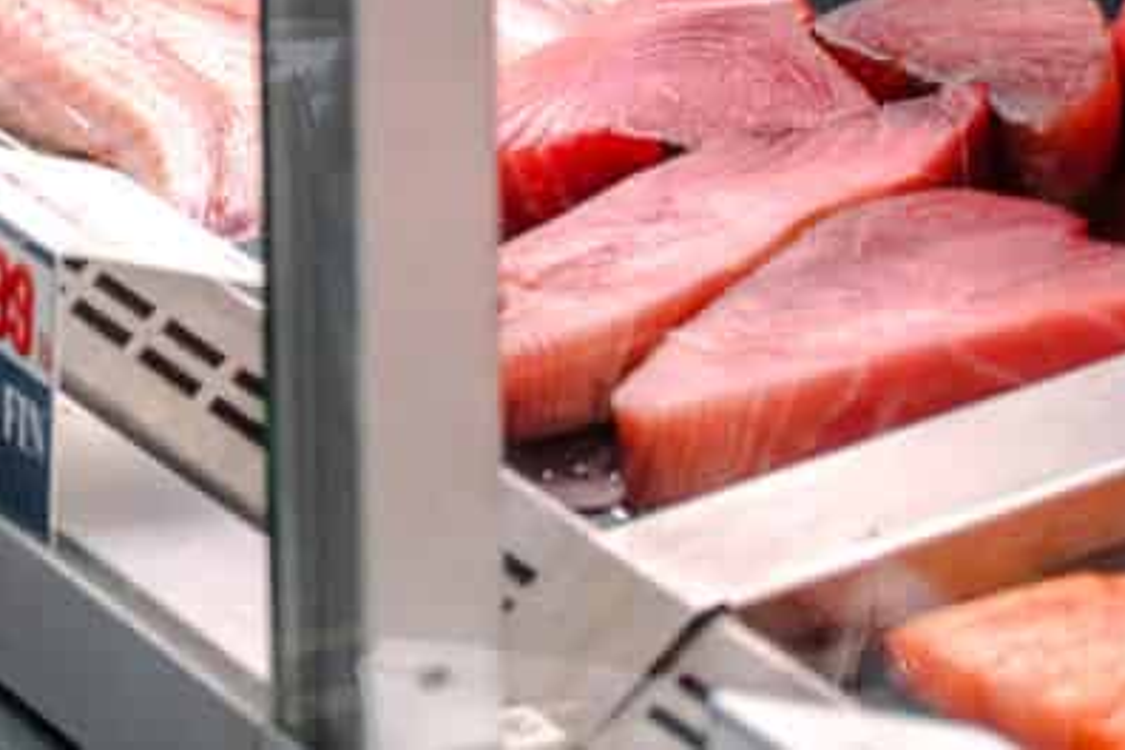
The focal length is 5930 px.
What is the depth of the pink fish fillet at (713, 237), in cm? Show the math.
Opposite edges: (499, 362), (988, 106)
Physical size ~ 18.0 cm
Size in the image = sqrt((988 - 499)**2 + (362 - 106)**2) = 552 px
Depth = focal length * physical size / size in the image = 5930 * 18.0 / 552 = 193.4 cm
